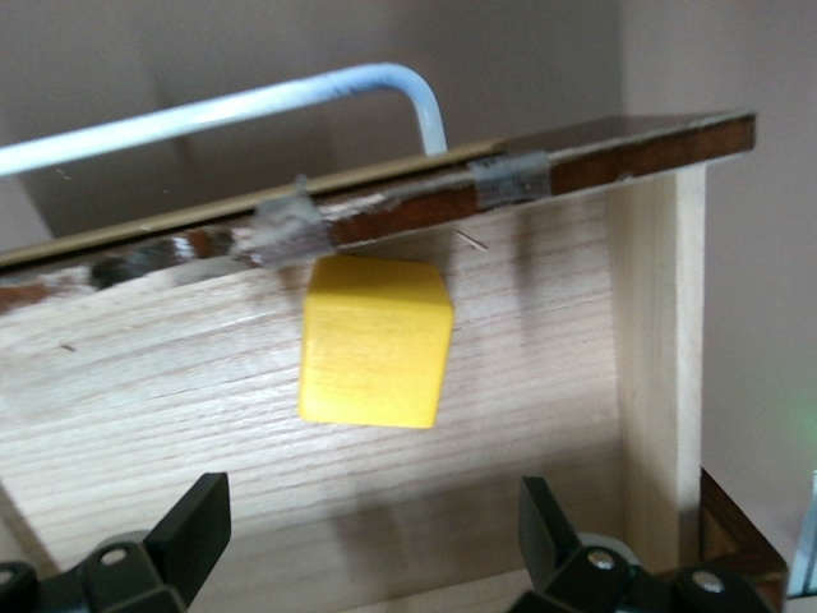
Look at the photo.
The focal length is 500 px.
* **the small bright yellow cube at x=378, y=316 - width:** 49 millimeters
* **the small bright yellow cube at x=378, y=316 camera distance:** 165 millimeters
